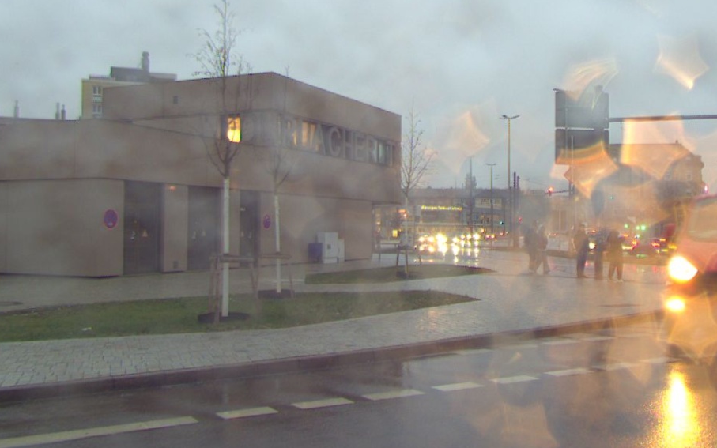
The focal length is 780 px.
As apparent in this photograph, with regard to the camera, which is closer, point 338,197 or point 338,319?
point 338,319

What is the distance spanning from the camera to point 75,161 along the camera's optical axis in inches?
926

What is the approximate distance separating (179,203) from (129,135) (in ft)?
10.7

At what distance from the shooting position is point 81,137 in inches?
922

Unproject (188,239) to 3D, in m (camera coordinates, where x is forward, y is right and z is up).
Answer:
(27.71, -5.97, -0.52)

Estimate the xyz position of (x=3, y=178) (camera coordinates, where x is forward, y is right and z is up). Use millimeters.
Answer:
(24957, -11155, 1391)

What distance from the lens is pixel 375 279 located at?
857 inches

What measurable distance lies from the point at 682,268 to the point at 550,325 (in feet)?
7.22

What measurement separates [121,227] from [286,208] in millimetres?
9079

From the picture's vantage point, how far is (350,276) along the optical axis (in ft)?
77.1

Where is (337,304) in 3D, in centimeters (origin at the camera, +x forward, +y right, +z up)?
(1550, -40, -152)

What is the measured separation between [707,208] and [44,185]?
2027 centimetres

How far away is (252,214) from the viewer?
101 feet

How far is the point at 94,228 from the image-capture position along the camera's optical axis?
2328cm

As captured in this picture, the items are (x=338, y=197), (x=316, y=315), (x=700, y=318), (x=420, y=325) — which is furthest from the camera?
(x=338, y=197)

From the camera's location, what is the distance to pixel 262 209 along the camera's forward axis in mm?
30994

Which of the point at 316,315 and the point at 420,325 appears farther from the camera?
the point at 316,315

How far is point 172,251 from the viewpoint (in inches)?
1033

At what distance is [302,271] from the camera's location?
25.5 meters

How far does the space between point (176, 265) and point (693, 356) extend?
20039 millimetres

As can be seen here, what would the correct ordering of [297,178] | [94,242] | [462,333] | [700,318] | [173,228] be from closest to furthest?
[700,318]
[462,333]
[94,242]
[173,228]
[297,178]

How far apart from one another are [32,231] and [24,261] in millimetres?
918

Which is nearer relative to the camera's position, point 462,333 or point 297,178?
point 462,333
